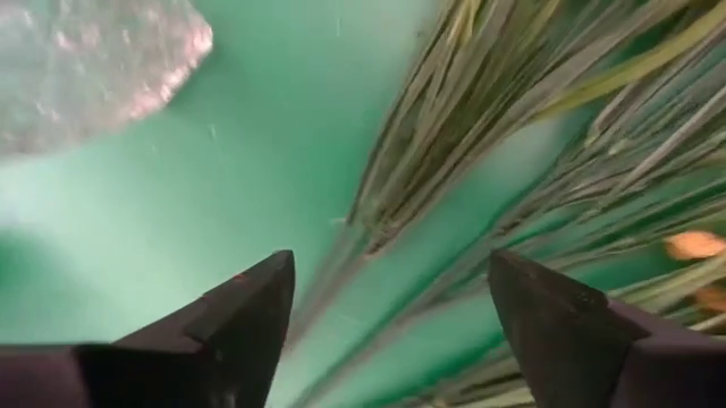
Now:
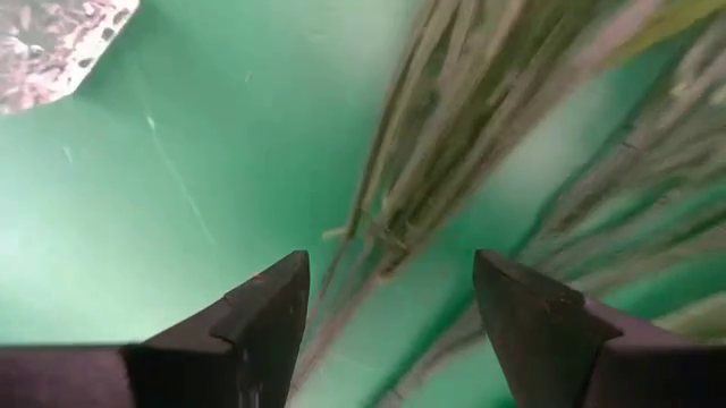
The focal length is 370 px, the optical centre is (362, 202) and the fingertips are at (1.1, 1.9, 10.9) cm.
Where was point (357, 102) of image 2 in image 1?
[364, 123]
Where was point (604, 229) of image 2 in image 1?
[546, 231]
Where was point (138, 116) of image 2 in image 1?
[205, 127]
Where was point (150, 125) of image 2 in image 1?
[212, 133]
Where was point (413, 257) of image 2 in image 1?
[394, 242]
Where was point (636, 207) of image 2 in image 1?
[567, 220]
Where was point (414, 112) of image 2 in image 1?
[400, 140]
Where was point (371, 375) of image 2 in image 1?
[357, 327]
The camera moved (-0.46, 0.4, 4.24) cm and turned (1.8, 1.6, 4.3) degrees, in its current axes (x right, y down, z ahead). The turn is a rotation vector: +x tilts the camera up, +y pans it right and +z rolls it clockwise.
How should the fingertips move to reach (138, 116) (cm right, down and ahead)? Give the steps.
Match in image 1: (205, 127)
Lens distortion: small
With the camera's turn undone = (205, 127) rotated by (-1.8, -1.6, -4.3) degrees = (189, 151)
Shift in x = 189 - 138 = 51 px
Pixels from centre = 189 - 362 = -173 px
Depth = (focal length × move right - pixels from centre × move ahead) / shift = (370 × (-0.46) - (-173) × 4.24) / 51 = (-170.2 - (-733.52)) / 51 = 563.32 / 51 = 11.0 cm
Right of the camera = (x - centre x) × depth / focal length = (138 - 362) × 11.0 / 370 = -6.7 cm
Down from the camera = (y - centre y) × depth / focal length = (116 - 202) × 11.0 / 370 = -2.6 cm
From the fingertips = (right, down, depth) - fingertips = (-6.7, -2.6, 11.0) - (1.1, 1.9, 10.9) = (-7.8, -4.5, 0.1) cm
Between the fingers? no
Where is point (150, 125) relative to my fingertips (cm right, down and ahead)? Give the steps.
Match in image 1: (212, 133)
Lens distortion: small
With the camera's turn undone = (212, 133) rotated by (-1.8, -1.6, -4.3) degrees = (196, 156)
Shift in x = 196 - 150 = 46 px
Pixels from centre = 196 - 362 = -166 px
Depth = (focal length × move right - pixels from centre × move ahead) / shift = (370 × (-0.46) - (-166) × 4.24) / 46 = (-170.2 - (-703.84)) / 46 = 533.64 / 46 = 11.6 cm
Right of the camera = (x - centre x) × depth / focal length = (150 - 362) × 11.6 / 370 = -6.6 cm
Down from the camera = (y - centre y) × depth / focal length = (125 - 202) × 11.6 / 370 = -2.4 cm
From the fingertips = (right, down, depth) - fingertips = (-6.6, -2.4, 11.6) - (1.1, 1.9, 10.9) = (-7.7, -4.3, 0.7) cm
Between the fingers? no
